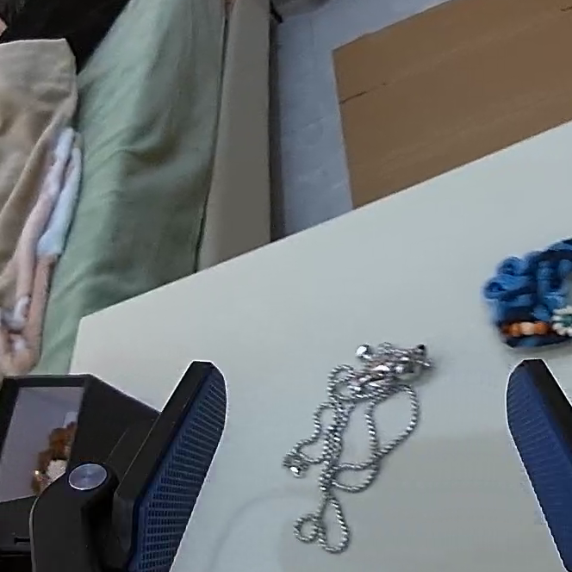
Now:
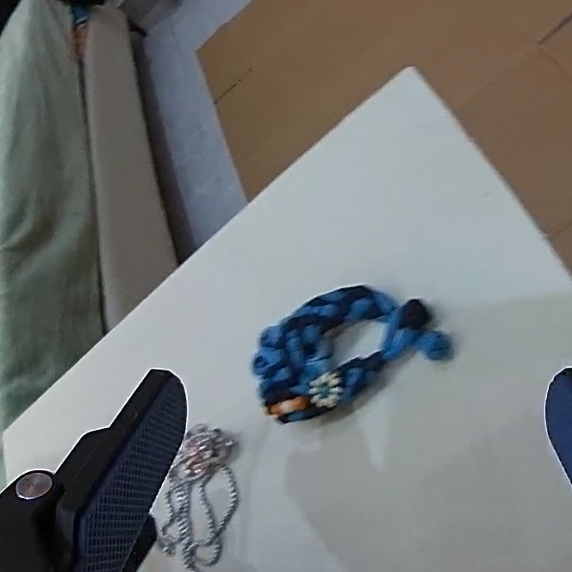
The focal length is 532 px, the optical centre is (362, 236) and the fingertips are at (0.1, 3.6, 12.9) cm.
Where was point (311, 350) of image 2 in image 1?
[556, 283]
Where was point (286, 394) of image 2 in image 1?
[527, 317]
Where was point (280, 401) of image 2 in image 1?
[519, 322]
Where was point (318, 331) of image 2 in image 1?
[570, 267]
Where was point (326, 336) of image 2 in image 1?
[571, 275]
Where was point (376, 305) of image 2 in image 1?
out of view
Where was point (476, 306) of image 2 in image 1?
out of view
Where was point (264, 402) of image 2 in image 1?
[499, 321]
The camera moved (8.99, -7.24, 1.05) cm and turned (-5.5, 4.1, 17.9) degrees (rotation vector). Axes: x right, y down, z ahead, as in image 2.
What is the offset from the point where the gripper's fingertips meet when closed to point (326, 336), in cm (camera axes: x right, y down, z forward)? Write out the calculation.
Same point in image 1: (571, 275)
Lens distortion: large, but it has little effect on this depth
Without the rotation = (571, 275) rotated by (5.5, -4.1, -17.9) degrees = (523, 165)
Shift in x = 523 − 326 = 197 px
Pixels from centre = 523 − 362 = 161 px
Depth = (focal length × move right − pixels from centre × move ahead) / shift = (532 × 8.99 − 161 × 1.05) / 197 = (4782.68 − 169.05) / 197 = 4613.63 / 197 = 23.4 cm
Right of the camera = (x − centre x) × depth / focal length = (326 − 362) × 23.4 / 532 = -1.6 cm
Down from the camera = (y − centre y) × depth / focal length = (336 − 236) × 23.4 / 532 = 4.4 cm
From the fingertips = (right, down, depth) − fingertips = (-1.6, 4.4, 23.4) − (0.1, 3.6, 12.9) = (-1.7, 0.8, 10.5) cm
Between the fingers? no
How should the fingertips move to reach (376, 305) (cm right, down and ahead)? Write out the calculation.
Same point in image 1: out of view, so can't triangulate
Estimated depth ≈ 21.3 cm
Right of the camera = (x − centre x) × depth / focal length = (376 − 362) × 21.3 / 532 = 0.6 cm
Down from the camera = (y − centre y) × depth / focal length = (305 − 236) × 21.3 / 532 = 2.8 cm
From the fingertips = (right, down, depth) − fingertips = (0.6, 2.8, 21.3) − (0.1, 3.6, 12.9) = (0.5, -0.8, 8.4) cm
Between the fingers? no
